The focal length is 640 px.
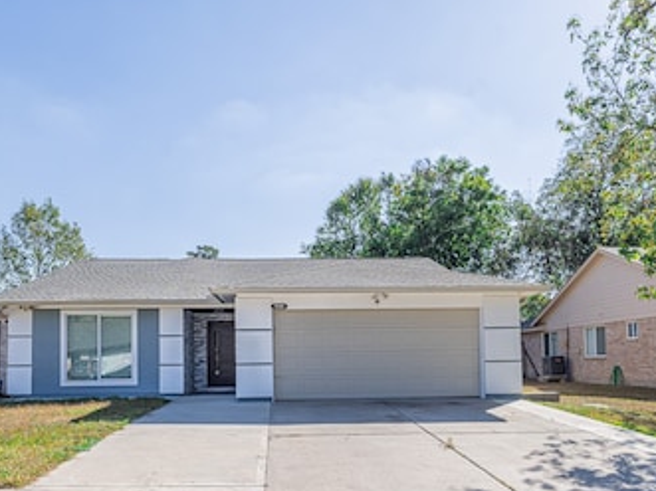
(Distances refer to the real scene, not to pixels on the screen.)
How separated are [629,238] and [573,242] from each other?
2445 centimetres

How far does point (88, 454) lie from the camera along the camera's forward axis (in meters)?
7.01

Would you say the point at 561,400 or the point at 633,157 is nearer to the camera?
the point at 633,157

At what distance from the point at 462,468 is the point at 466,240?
78.8 feet

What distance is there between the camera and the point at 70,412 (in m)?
10.9

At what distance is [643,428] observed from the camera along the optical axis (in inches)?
378

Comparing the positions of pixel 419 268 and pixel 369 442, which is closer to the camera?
pixel 369 442

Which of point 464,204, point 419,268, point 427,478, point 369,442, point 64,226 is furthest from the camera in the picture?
point 64,226

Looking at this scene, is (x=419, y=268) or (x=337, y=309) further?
(x=419, y=268)

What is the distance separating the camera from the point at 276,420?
1013 cm

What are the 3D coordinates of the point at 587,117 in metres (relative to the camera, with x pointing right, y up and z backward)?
(4.37, 2.14, -11.02)

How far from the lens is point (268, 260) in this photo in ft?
62.3

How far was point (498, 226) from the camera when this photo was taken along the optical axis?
30742 mm

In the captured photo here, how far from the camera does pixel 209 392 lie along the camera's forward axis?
14.8 meters

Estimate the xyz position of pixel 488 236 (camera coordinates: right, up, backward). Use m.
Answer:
(7.50, 0.38, -30.16)

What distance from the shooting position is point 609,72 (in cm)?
1082

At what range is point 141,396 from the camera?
14.0m

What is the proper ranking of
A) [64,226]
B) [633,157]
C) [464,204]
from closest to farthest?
[633,157], [464,204], [64,226]

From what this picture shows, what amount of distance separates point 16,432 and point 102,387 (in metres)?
5.89

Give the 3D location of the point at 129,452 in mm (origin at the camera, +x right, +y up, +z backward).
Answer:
(-2307, -2410, -7193)

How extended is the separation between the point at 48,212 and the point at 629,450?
33.9 metres

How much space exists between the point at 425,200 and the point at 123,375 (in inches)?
758

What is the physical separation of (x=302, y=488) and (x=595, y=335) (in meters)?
19.8
